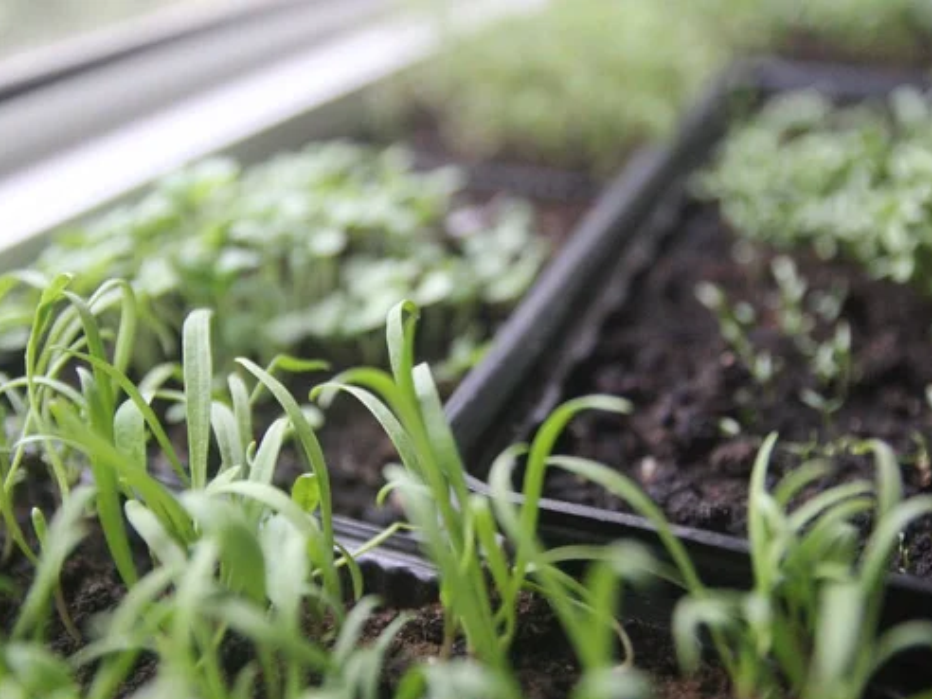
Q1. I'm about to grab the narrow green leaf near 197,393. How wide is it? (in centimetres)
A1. The narrow green leaf near 197,393: about 0.5 cm.

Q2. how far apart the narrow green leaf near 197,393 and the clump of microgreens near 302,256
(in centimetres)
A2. They're about 10.1 cm apart.

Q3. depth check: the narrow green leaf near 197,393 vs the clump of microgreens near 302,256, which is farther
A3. I think the clump of microgreens.

